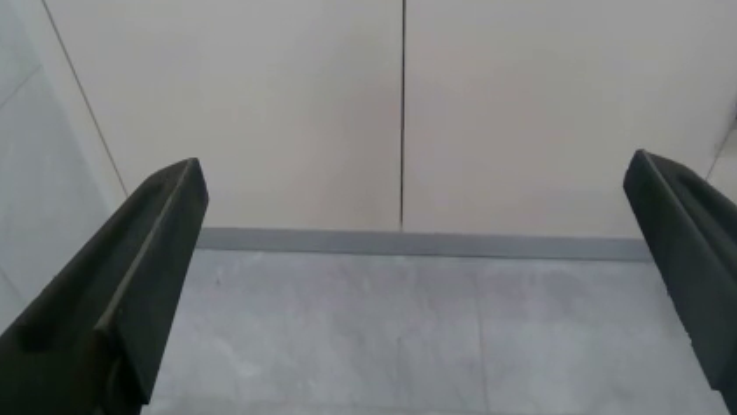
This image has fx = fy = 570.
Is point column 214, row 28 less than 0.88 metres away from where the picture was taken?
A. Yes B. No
A.
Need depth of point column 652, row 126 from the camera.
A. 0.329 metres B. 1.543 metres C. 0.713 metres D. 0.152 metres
C.
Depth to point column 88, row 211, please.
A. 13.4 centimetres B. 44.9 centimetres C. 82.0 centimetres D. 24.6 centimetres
C.
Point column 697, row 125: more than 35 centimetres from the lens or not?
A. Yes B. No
A.
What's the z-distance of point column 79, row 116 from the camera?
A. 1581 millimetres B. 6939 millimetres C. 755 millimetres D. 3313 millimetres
C.
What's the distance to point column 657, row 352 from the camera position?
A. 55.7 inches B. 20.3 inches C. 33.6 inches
C.
